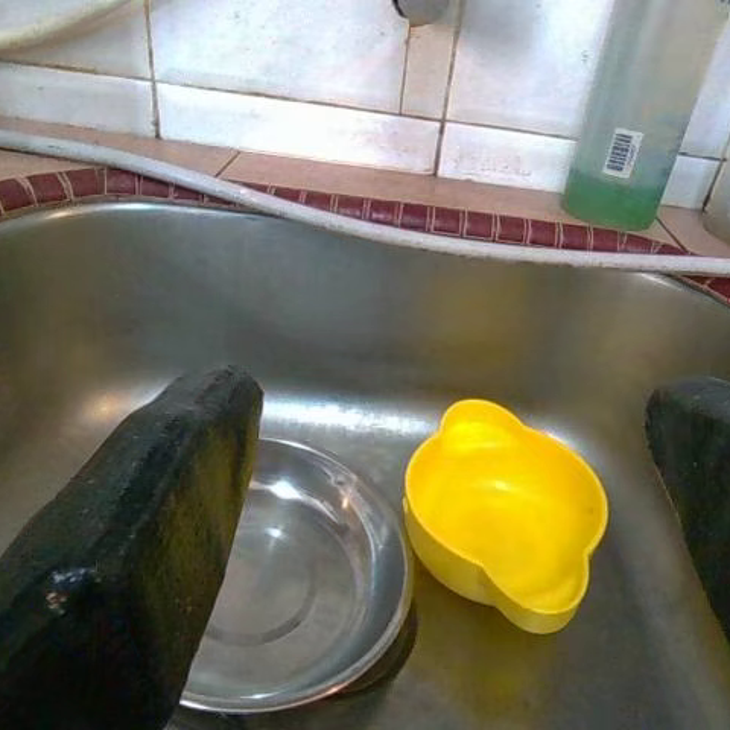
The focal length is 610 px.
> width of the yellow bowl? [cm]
10.3 cm
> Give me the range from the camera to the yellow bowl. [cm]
34.4 cm
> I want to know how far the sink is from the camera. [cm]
34.4 cm
